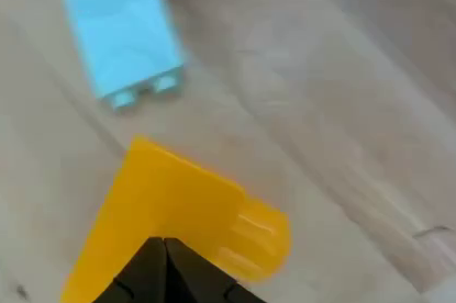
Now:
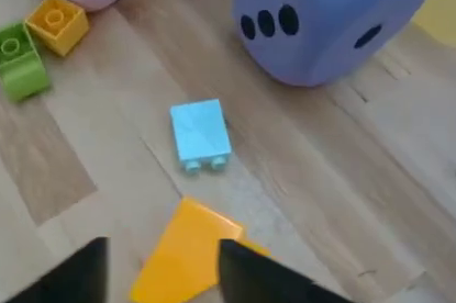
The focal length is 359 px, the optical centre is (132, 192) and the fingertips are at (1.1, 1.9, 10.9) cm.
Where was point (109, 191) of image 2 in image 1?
[12, 159]
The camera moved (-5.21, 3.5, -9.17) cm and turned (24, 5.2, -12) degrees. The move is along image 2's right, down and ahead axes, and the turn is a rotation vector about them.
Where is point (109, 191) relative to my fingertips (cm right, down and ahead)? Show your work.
In image 1: (12, 159)
Lens distortion: small
With the camera's turn undone = (12, 159) rotated by (-24, -5.2, 12) degrees = (-37, 284)
Disparity in x = -37 - 109 = -146 px
Pixels from centre = -37 - 132 = -169 px
Depth = (focal length * move right - pixels from centre * move ahead) / disparity = (359 * (-5.21) - (-169) * (-9.17)) / (-146) = (-1870.39 - 1549.73) / (-146) = -3420.12 / (-146) = 23.4 cm
Right of the camera = (x - centre x) * depth / focal length = (109 - 132) * 23.4 / 359 = -1.5 cm
Down from the camera = (y - centre y) * depth / focal length = (191 - 192) * 23.4 / 359 = -0.1 cm
Offset = (right, down, depth) - fingertips = (-1.5, -0.1, 23.4) - (1.1, 1.9, 10.9) = (-2.6, -2.0, 12.5) cm
Is that point where the fingertips would close? no
